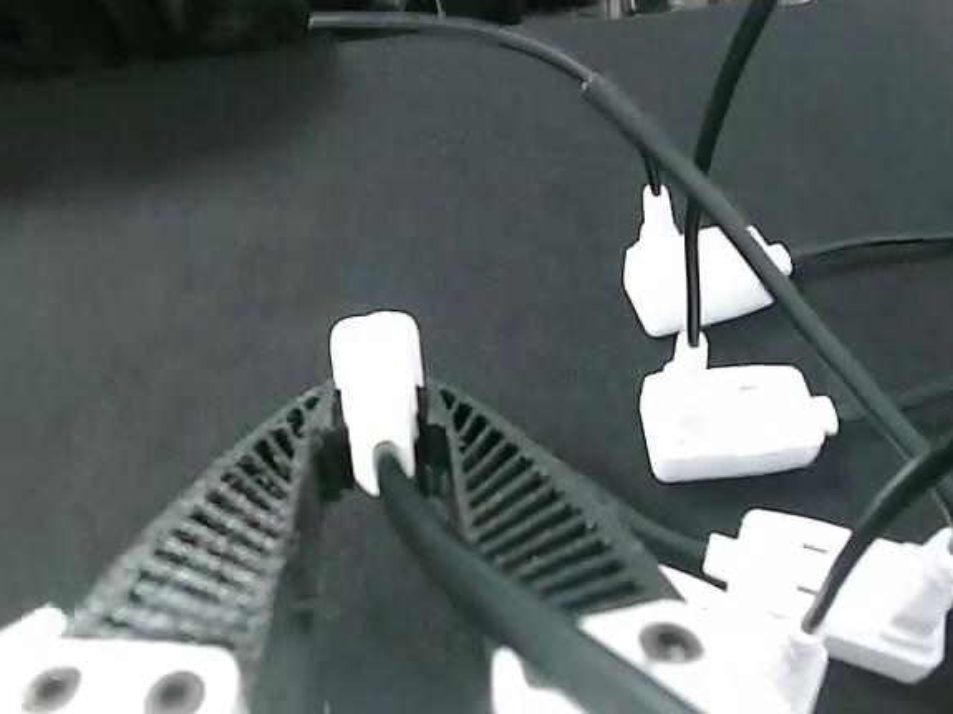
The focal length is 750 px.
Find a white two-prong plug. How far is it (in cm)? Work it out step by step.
Location: (375, 357)
Edges: (342, 407), (417, 398)
Apparent span = √((417 − 342)² + (407 − 398)²) = 76 px
Actual span ≈ 1.3 cm
Distance = focal length × actual span ÷ apparent span = 750 × 1.3 ÷ 76 = 12.8 cm
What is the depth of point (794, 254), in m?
0.278
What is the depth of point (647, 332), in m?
0.271
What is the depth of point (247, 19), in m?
0.427
